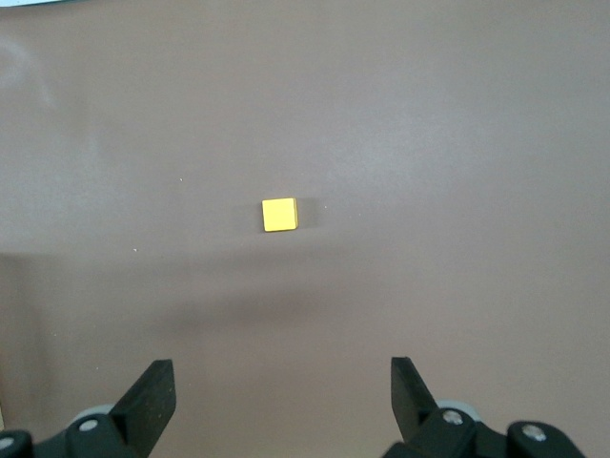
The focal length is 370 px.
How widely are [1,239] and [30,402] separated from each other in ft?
1.04

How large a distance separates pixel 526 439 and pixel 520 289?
616mm

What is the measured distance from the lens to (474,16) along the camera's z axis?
0.59 metres

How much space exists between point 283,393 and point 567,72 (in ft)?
2.38

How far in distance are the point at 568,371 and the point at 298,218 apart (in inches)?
21.16

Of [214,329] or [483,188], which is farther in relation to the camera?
[214,329]

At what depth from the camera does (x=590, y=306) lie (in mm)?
620

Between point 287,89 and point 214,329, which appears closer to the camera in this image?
point 287,89

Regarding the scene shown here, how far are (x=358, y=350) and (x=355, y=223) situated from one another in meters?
0.23

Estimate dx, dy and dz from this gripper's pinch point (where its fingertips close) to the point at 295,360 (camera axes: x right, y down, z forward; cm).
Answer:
(-1.0, 17.4, 49.9)

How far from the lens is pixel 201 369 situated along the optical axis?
2.219 feet

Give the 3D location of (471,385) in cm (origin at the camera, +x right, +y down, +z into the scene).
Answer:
(28.9, 27.4, 64.6)

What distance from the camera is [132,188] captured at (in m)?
0.65

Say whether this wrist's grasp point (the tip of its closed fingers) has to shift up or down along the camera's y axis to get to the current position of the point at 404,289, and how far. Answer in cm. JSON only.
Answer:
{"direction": "down", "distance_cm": 4.3}

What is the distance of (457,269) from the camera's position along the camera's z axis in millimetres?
629

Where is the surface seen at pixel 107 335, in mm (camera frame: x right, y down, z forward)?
(-373, 195, 682)

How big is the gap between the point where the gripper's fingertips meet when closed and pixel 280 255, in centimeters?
48.5

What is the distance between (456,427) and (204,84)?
646mm

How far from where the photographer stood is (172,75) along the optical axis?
630 mm

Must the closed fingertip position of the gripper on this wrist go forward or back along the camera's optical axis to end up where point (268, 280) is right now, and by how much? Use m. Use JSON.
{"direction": "forward", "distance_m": 0.489}

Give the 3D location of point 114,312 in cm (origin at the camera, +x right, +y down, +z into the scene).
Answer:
(-35.6, 15.1, 67.7)

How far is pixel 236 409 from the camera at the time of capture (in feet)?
2.23

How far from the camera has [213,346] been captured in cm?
67.1

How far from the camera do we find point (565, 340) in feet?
2.06
